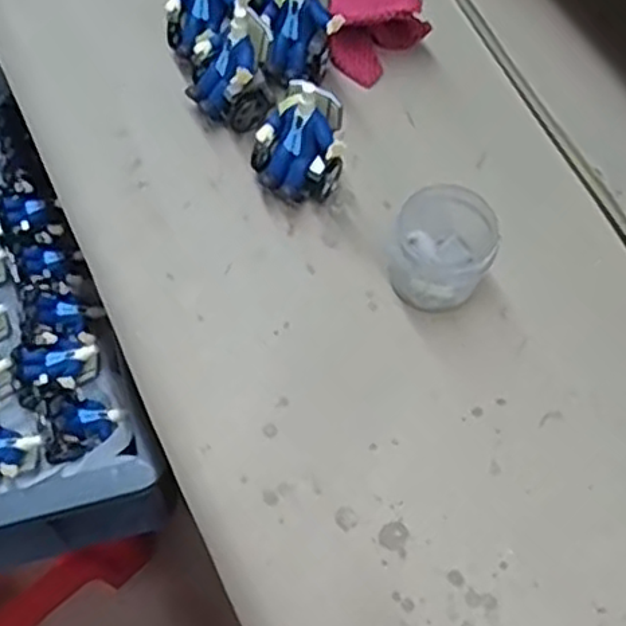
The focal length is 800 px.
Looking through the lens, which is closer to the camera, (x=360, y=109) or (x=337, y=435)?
(x=337, y=435)

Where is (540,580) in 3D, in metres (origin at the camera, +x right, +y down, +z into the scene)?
(0.106, 0.125, 0.364)

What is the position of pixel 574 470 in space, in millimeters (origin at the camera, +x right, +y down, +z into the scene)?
(131, 79, 394)

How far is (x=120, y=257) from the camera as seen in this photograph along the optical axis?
1.469 feet

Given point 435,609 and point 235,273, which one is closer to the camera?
point 435,609

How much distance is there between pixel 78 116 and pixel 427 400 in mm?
277

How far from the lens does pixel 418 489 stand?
0.384m

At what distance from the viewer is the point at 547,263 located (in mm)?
452

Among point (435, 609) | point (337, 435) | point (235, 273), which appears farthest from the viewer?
point (235, 273)

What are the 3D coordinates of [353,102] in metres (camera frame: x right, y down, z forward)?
(0.026, -0.134, 0.517)

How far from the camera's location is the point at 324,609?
1.159 ft

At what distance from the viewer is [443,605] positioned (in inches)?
14.08

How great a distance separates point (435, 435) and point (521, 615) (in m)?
0.094

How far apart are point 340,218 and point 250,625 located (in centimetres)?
23.3

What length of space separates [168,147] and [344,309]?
0.501 ft

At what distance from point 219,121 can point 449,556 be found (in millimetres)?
289

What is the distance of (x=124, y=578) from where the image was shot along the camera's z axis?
104.0 cm

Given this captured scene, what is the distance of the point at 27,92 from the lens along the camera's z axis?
1.676 feet

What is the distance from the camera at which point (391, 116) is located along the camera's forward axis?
51.1 cm

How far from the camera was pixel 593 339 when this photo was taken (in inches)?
17.08

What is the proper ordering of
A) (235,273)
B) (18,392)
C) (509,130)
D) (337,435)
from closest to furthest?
(337,435)
(235,273)
(509,130)
(18,392)

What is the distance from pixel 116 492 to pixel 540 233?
0.300m

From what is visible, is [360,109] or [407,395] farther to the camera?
[360,109]
